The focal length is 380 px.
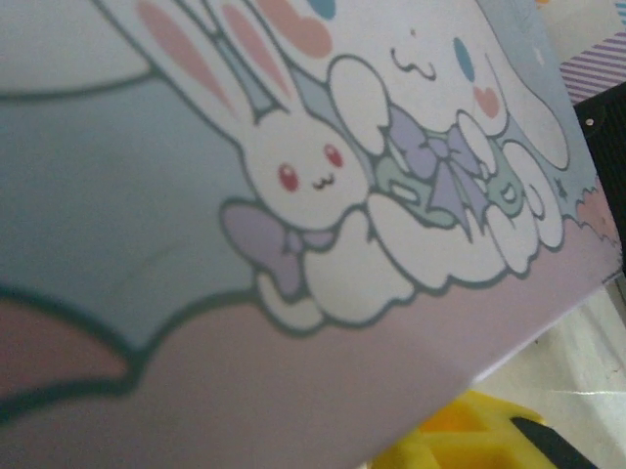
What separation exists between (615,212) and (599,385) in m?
0.196

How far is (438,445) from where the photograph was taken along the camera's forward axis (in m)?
0.058

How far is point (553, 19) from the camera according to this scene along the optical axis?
1.835 feet

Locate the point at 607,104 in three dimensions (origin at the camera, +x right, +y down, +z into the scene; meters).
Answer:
(0.289, -0.126, 0.367)

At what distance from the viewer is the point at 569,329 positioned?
0.267 m

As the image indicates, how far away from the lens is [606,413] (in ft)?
0.863

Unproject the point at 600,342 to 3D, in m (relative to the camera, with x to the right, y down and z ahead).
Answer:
(0.230, 0.085, 0.300)

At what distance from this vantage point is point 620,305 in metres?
0.369

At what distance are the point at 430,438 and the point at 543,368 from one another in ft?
0.679

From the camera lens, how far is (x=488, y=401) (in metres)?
0.070

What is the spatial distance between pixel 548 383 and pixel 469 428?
0.646ft

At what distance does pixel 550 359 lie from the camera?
0.760 ft

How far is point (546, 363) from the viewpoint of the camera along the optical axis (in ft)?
0.744

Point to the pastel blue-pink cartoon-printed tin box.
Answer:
(324, 186)
